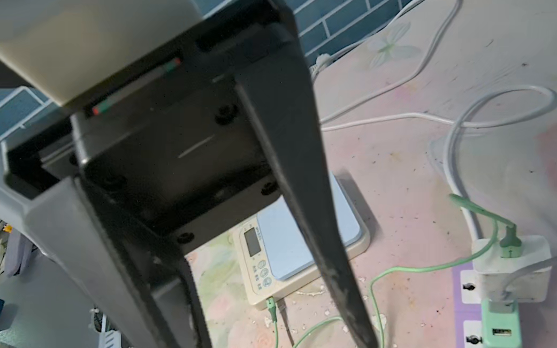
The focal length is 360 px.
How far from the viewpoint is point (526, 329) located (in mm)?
327

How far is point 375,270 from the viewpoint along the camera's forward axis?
0.428 metres

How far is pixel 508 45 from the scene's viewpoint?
57.2 centimetres

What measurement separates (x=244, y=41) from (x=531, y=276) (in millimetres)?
301

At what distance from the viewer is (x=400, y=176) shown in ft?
1.650

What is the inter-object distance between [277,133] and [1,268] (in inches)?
39.57

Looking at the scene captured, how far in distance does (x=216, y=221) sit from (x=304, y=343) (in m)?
0.319

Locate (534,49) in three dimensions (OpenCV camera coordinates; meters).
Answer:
(0.361, -0.158, 0.545)

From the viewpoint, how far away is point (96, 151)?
0.105 metres

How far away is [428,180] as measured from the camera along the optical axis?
18.89 inches

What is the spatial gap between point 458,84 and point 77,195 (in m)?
0.581

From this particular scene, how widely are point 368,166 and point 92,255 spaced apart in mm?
482

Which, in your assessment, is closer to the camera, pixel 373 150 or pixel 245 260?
pixel 245 260

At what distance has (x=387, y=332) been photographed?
0.375 meters

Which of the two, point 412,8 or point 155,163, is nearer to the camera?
point 155,163

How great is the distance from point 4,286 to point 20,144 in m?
0.895

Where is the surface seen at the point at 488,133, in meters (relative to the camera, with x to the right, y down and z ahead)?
(0.275, -0.045, 0.489)

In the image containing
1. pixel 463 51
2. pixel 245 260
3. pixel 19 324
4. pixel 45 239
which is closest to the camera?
pixel 45 239

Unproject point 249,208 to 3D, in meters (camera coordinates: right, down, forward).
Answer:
(-0.011, 0.014, 0.145)

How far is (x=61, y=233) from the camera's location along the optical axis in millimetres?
97

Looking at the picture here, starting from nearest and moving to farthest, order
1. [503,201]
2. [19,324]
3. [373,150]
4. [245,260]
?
[503,201]
[245,260]
[373,150]
[19,324]

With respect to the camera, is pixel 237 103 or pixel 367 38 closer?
pixel 237 103

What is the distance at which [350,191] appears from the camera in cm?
52.5
